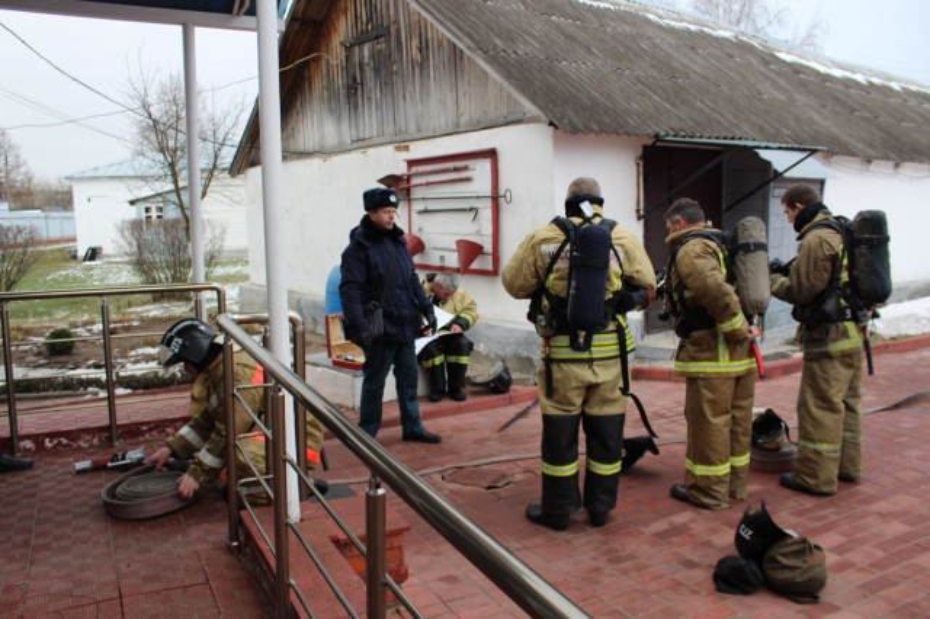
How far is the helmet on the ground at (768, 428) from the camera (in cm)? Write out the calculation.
Opposite edges: (770, 408), (770, 450)
Actual size ≈ 30.6 cm
Size in the image = 450 - 408 = 42 px
Focal length ≈ 760 px
Depth = focal length * actual size / size in the image = 760 * 30.6 / 42 = 553.7 cm
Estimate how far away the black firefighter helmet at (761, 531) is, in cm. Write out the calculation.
Opposite edges: (772, 517), (737, 553)
Actual size ≈ 25.1 cm
Size in the image = sqrt((772 - 737)^2 + (553 - 517)^2) = 50 px
Depth = focal length * actual size / size in the image = 760 * 25.1 / 50 = 381.5 cm
